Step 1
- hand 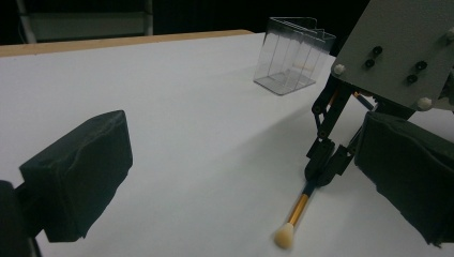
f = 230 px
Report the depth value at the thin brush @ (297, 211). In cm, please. 18.2 centimetres
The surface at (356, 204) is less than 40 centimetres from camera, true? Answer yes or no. yes
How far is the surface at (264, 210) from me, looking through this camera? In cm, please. 18.7 centimetres
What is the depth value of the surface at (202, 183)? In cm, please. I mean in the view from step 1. 19.8 centimetres
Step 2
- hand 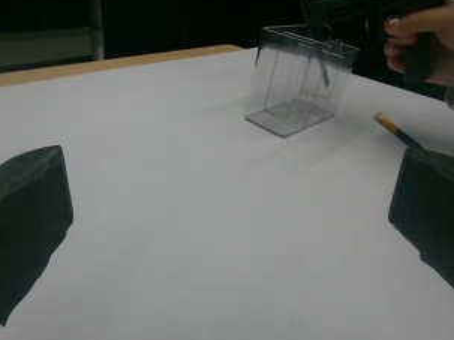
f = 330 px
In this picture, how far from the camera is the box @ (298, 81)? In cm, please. 33.4 centimetres
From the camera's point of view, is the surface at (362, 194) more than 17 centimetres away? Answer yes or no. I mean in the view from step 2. yes
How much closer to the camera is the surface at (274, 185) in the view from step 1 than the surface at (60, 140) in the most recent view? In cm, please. 7.5 centimetres
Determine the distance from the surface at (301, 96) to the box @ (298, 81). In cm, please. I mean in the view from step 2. 1.8 centimetres
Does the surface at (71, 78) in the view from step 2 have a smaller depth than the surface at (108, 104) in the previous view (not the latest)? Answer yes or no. no
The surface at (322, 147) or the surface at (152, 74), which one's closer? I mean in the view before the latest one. the surface at (322, 147)
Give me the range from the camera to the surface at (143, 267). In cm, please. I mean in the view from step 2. 18.7 centimetres
